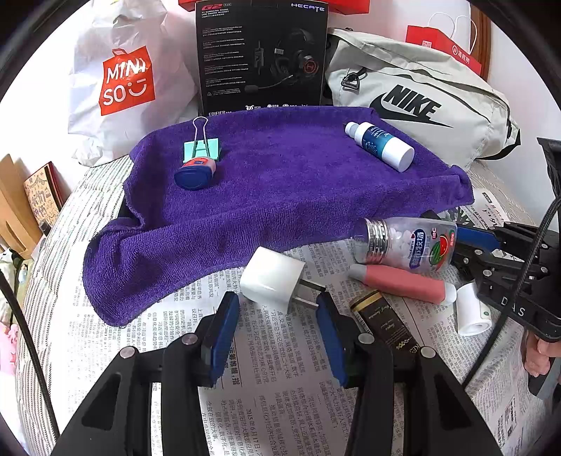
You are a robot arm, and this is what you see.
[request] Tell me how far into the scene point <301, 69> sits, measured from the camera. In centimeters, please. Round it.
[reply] Around 27cm.
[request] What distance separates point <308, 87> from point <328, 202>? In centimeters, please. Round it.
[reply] Around 30cm, point to point.
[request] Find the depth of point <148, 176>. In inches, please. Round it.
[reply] About 7in from the camera.
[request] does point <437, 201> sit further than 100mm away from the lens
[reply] yes
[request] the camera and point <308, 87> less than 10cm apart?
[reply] no
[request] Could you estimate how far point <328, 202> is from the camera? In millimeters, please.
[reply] Close to 132mm.
